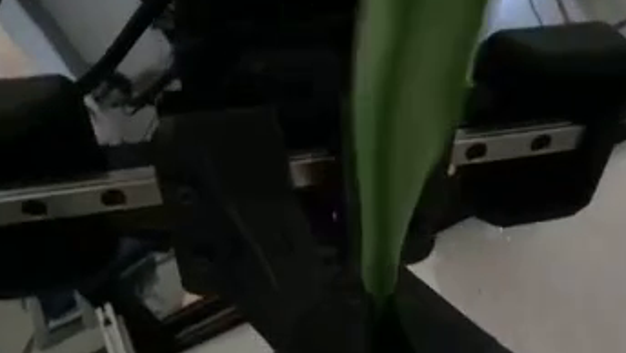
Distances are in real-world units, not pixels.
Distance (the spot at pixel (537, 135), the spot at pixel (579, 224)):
41 cm
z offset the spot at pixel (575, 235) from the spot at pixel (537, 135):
35 cm
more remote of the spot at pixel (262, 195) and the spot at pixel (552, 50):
The spot at pixel (552, 50)
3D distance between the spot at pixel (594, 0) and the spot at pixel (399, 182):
343 cm
